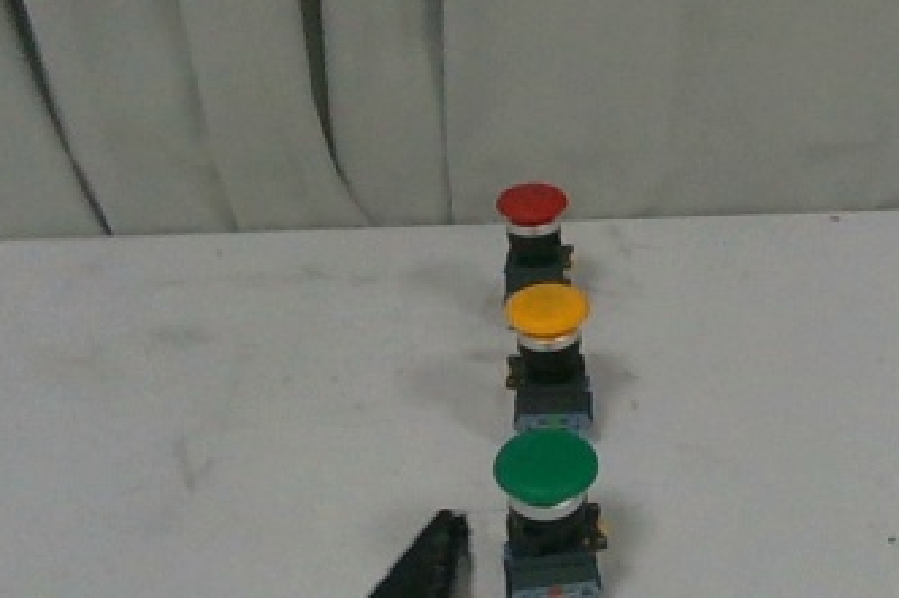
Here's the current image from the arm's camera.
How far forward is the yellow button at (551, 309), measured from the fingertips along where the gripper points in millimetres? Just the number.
331
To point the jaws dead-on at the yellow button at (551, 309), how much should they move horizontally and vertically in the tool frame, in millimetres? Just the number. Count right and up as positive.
-21, -180
